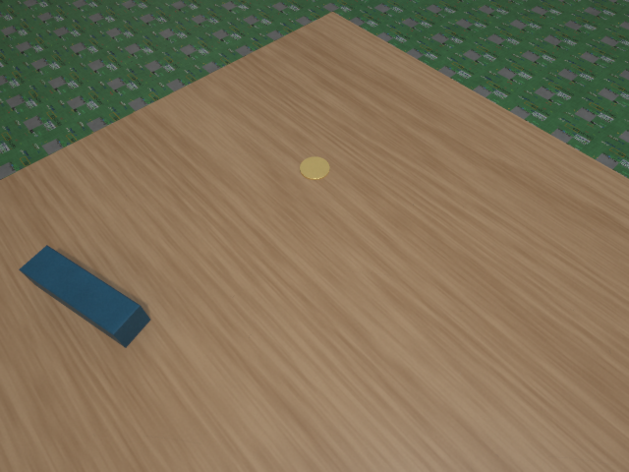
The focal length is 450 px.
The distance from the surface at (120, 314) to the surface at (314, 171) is 0.178 meters.
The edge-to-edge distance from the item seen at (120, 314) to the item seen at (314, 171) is 0.157 meters.
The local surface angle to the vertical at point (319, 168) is 90 deg.
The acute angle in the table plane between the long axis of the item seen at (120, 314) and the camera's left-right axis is 32 deg.
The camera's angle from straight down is 35 deg.
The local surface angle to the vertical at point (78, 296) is 90 deg.
